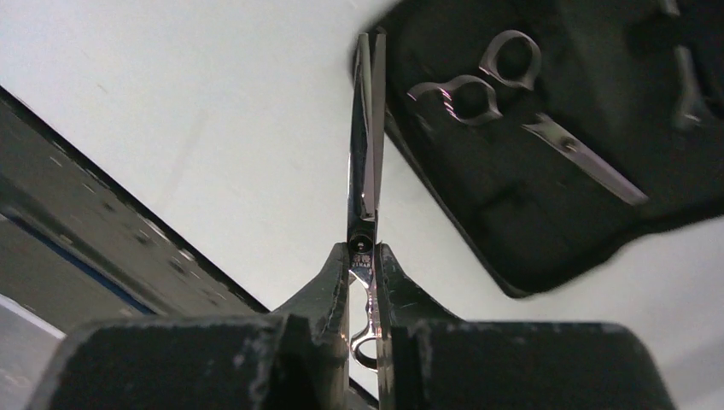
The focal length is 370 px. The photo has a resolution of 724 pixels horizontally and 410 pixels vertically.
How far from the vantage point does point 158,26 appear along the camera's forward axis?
184mm

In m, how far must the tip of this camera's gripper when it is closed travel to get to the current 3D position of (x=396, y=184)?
0.090

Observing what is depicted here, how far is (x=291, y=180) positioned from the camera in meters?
0.227

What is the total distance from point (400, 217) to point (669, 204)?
182 millimetres

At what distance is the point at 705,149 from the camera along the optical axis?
0.749ft

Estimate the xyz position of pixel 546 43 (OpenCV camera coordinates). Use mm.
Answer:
(97, -87, 195)

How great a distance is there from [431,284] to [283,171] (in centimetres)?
13.4

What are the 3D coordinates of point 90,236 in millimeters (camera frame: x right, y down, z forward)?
(-176, 19, 233)

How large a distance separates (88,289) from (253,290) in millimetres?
112

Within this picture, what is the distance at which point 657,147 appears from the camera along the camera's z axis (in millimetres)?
224

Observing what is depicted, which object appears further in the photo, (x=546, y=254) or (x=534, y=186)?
(x=546, y=254)

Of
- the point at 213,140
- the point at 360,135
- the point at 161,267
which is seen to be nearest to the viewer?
the point at 360,135

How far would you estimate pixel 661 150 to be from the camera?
0.740 feet

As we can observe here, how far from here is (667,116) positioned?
8.50 inches

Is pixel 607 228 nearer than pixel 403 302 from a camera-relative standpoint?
No

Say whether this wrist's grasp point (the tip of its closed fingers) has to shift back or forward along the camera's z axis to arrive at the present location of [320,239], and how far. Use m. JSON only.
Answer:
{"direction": "forward", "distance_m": 0.097}

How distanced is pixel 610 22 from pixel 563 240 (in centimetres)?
13.5

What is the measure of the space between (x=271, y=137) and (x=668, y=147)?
243 mm

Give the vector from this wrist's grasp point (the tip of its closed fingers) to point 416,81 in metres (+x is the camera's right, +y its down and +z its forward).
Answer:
(0.028, -0.085, 0.050)

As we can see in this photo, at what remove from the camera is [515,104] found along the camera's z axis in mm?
206

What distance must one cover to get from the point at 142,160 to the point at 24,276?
12.4 cm

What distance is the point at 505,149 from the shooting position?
0.219 m

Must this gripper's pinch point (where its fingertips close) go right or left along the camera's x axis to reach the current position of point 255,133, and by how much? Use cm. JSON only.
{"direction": "left", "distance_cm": 6.3}

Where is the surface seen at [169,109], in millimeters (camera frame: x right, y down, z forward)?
(-109, -54, 203)

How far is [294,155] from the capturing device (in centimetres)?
21.9

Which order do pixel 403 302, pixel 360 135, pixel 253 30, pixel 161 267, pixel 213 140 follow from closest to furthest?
pixel 403 302 < pixel 360 135 < pixel 253 30 < pixel 213 140 < pixel 161 267

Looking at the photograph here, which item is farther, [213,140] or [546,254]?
[546,254]
